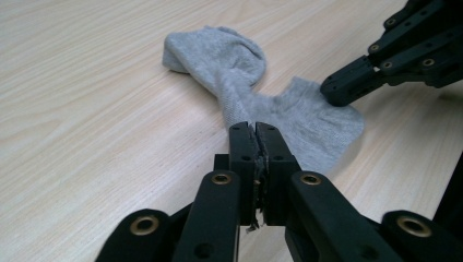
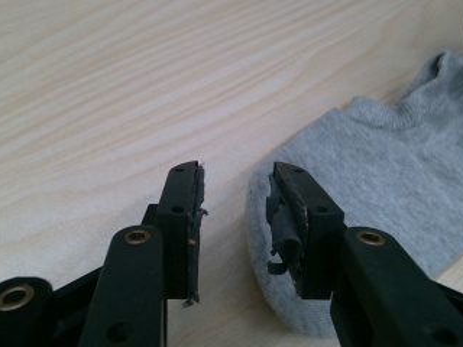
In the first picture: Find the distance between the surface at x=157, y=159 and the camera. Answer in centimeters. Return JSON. {"estimate_cm": 16.8}
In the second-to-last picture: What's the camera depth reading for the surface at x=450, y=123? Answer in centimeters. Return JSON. {"estimate_cm": 19.8}
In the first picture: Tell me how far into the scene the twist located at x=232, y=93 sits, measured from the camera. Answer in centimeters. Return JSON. {"estimate_cm": 17.6}
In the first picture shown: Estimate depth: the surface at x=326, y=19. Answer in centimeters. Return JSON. {"estimate_cm": 28.5}
